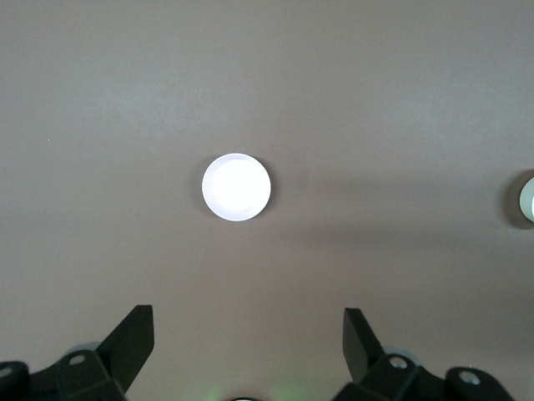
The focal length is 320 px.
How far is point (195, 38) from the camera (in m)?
0.556
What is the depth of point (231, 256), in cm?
62.6
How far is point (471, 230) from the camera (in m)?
0.624
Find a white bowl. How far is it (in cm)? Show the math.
Position in the image: (236, 183)
Endpoints: (202, 187), (270, 187)
Apparent span = 270 - 202 = 68 px
True span ≈ 12.3 cm
Distance = focal length × true span / apparent span = 320 × 12.3 / 68 = 57.9 cm
